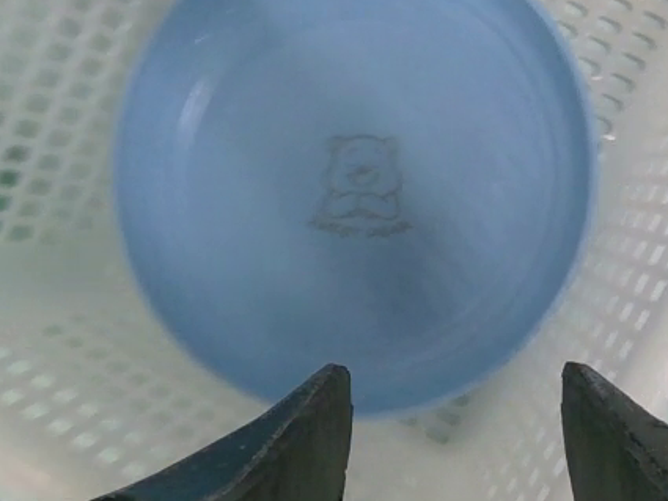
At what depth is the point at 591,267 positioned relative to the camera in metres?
0.252

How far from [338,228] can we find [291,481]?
0.650 ft

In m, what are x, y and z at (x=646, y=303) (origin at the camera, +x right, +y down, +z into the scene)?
(0.095, 0.016, 0.193)

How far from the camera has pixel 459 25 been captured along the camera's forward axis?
0.867 feet

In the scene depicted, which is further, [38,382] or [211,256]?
[211,256]

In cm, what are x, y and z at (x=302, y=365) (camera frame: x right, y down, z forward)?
(-1.2, 4.7, 28.3)

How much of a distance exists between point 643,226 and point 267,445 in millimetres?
176

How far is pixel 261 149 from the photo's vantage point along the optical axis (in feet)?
0.978

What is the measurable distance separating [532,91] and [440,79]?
37mm

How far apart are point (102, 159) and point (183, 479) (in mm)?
257

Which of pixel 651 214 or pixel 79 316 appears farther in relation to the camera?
pixel 79 316

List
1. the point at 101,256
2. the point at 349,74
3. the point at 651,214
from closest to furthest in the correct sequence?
the point at 651,214
the point at 349,74
the point at 101,256

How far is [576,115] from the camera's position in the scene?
247mm

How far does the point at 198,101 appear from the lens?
30.4cm

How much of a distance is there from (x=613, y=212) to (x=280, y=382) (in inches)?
5.93

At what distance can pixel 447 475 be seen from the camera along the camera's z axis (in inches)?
10.61

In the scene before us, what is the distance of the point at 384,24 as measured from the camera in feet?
0.902

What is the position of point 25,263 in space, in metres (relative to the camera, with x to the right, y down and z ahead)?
(-0.126, 0.006, 0.309)

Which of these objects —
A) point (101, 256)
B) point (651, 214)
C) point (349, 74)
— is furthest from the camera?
point (101, 256)

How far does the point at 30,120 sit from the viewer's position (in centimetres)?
29.1

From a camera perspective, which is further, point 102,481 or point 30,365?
point 30,365

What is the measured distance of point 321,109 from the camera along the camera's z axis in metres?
0.289

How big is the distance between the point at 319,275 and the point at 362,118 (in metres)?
0.067
